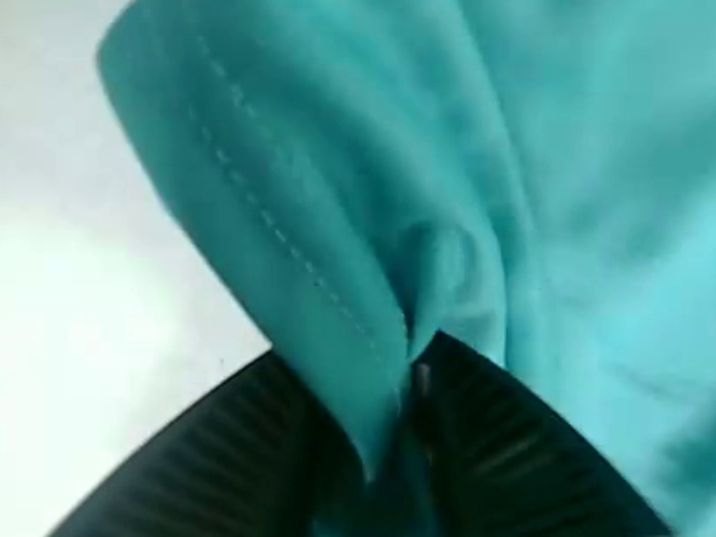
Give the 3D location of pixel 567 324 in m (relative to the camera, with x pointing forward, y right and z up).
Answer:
(0.144, 0.039, -0.011)

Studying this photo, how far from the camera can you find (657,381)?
0.153 meters

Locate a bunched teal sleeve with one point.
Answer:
[300, 196]

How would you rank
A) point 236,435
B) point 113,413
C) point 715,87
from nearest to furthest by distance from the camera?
point 236,435 → point 715,87 → point 113,413

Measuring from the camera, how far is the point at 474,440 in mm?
100

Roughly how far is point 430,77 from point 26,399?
0.097 meters

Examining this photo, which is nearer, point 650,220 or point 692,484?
point 650,220

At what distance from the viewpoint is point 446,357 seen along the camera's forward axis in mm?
118

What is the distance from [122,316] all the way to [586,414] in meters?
0.091

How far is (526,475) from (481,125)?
57 mm

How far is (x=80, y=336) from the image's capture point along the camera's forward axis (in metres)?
0.148

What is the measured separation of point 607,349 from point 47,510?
11.6 cm

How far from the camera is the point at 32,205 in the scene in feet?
0.449

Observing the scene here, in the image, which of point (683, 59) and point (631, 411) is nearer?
point (683, 59)

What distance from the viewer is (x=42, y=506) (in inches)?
6.51

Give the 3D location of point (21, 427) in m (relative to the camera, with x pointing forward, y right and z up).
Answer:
(0.157, -0.064, -0.030)

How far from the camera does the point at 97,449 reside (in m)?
0.160

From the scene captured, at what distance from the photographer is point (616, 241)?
13.6cm
